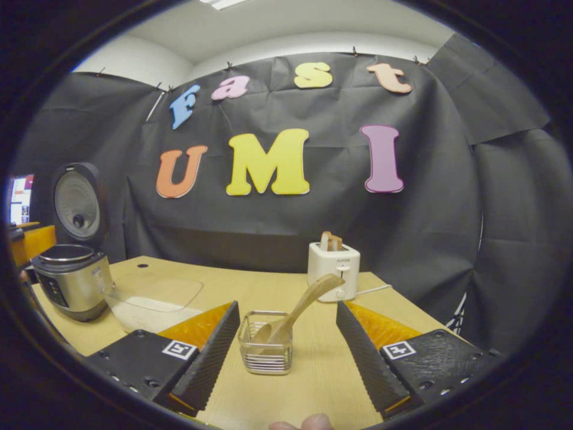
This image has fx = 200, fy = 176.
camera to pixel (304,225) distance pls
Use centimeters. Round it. 74 centimeters
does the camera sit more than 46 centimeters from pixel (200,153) yes
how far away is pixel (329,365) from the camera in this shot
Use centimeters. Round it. 22 centimeters
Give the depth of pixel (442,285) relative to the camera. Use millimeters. 576 millimeters
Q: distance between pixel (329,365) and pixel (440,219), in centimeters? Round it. 72 centimeters
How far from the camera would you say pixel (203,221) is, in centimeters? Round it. 83 centimeters
